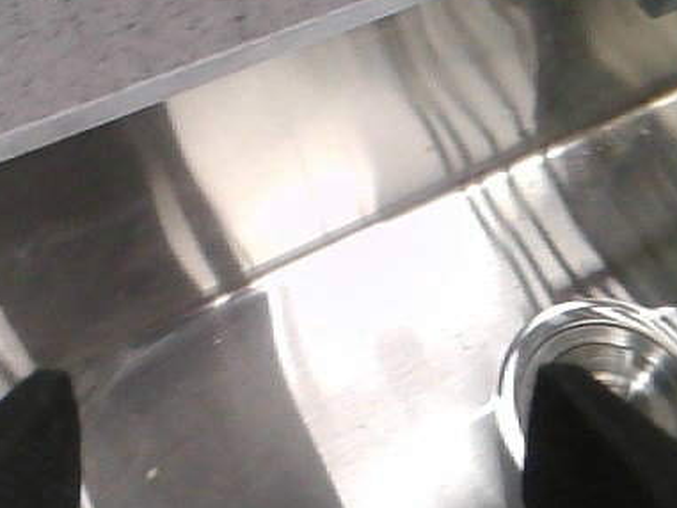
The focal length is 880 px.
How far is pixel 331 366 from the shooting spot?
1.610ft

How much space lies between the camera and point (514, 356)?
0.504 m

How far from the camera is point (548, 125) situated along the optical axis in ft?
1.750

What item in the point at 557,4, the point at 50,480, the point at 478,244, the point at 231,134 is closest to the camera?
the point at 50,480

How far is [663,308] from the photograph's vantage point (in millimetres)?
525

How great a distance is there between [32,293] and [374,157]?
18.7 cm

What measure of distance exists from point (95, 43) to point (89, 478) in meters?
0.230

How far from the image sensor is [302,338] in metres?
0.496

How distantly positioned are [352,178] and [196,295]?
105 millimetres

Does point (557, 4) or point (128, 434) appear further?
point (128, 434)

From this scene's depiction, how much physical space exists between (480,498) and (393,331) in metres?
0.099

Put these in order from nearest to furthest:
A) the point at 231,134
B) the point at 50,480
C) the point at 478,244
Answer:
the point at 50,480 → the point at 231,134 → the point at 478,244

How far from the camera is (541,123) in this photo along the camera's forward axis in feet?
1.728

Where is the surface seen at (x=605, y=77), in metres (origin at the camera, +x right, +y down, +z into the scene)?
(0.156, -0.104, 0.515)

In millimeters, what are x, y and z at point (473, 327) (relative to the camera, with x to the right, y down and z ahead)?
(77, 42, 509)

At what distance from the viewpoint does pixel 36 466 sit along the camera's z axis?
0.097 meters

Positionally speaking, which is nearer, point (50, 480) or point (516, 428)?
point (50, 480)

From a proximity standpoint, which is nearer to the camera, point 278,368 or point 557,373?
point 557,373

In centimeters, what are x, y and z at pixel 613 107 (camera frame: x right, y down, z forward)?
(17.3, -9.3, 55.4)

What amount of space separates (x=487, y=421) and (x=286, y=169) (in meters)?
0.181

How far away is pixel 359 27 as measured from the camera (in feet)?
1.172

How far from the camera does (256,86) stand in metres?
0.352

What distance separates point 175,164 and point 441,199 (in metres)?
0.226
